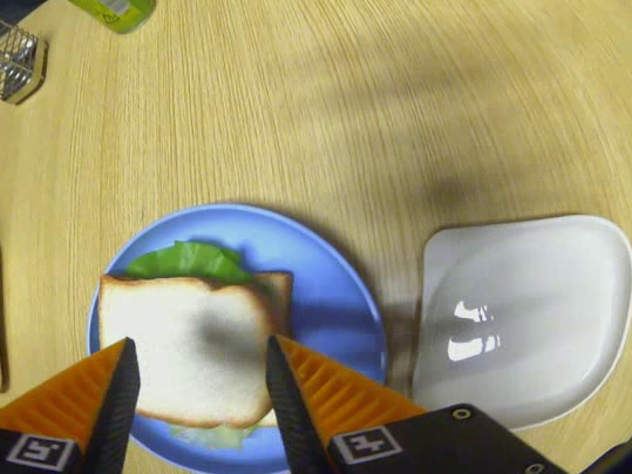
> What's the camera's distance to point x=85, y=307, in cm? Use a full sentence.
The distance between the lens and point x=85, y=307 is 29 centimeters.
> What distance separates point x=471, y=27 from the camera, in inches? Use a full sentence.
The range from the camera to point x=471, y=27 is 9 inches.
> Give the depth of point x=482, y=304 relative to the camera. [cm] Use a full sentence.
The estimated depth of point x=482, y=304 from the camera is 21 centimeters.
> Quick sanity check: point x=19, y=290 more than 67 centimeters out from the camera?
No.
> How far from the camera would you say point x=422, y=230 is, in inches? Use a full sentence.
From where the picture was taken, point x=422, y=230 is about 9 inches away.
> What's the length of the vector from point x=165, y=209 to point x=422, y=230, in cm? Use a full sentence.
Between point x=165, y=209 and point x=422, y=230, the distance is 19 centimeters.
